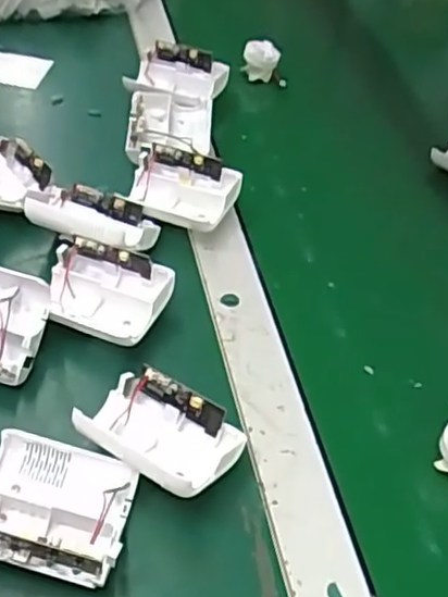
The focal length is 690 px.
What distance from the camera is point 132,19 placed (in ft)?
2.570

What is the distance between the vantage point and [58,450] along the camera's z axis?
0.373 m

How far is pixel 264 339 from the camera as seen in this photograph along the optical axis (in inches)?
18.73

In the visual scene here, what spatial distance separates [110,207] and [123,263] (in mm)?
71

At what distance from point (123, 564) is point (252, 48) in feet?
1.721

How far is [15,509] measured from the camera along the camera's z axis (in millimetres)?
354

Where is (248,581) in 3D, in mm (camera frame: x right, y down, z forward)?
(12, 148, 353)

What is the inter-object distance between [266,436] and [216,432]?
0.118ft

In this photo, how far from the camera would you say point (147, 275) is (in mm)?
468

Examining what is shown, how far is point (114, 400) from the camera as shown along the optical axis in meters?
0.396

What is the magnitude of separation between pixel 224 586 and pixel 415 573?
0.108 metres

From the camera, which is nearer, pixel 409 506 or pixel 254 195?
pixel 409 506

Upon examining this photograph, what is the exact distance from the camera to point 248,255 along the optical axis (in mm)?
541

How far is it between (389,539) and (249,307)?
0.605 feet

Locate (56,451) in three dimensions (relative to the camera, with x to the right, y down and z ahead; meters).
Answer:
(-0.093, 0.085, 0.372)

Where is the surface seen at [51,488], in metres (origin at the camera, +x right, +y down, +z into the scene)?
(-0.095, 0.105, 0.369)

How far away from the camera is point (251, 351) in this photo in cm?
46.5

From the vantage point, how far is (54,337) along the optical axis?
0.456m

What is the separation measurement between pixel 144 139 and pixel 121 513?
0.316 metres
